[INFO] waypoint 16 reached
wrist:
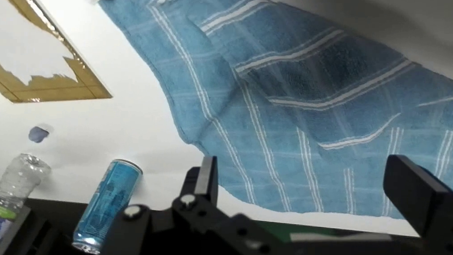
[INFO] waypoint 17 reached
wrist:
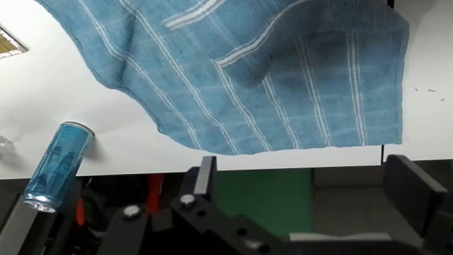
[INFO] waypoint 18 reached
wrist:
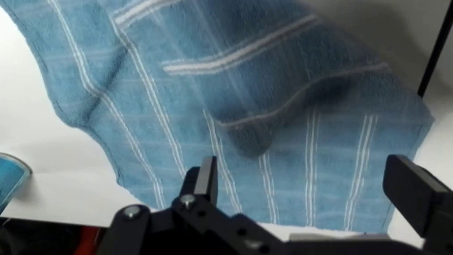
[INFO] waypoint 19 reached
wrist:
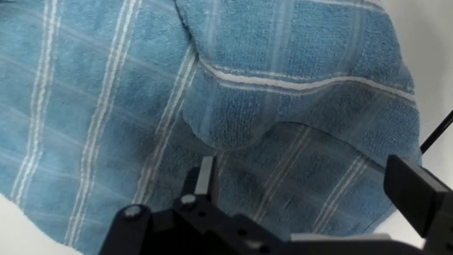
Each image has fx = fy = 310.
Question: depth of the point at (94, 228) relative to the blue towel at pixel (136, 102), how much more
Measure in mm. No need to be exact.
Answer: 68

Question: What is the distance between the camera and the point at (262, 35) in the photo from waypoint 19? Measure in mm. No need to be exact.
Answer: 187

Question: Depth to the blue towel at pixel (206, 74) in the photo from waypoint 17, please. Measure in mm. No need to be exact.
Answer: 436

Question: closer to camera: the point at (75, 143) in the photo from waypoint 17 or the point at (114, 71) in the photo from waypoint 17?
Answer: point at (114, 71) in the photo from waypoint 17

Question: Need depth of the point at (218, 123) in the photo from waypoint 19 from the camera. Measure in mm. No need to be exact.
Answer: 222

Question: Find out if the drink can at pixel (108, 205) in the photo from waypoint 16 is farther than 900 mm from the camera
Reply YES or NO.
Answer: NO

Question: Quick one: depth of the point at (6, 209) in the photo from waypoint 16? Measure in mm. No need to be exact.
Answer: 634

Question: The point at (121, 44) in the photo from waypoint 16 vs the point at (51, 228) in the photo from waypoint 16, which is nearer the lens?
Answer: point at (121, 44) in the photo from waypoint 16

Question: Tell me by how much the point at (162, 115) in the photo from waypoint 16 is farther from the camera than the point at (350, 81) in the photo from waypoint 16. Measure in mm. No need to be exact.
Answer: 181

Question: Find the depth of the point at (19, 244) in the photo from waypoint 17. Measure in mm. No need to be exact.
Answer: 3735

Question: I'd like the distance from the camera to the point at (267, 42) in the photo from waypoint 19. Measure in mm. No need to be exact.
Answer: 188

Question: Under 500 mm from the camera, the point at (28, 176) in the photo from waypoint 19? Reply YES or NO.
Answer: YES

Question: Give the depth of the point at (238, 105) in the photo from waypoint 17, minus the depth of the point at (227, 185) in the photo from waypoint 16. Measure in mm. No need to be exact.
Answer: -82

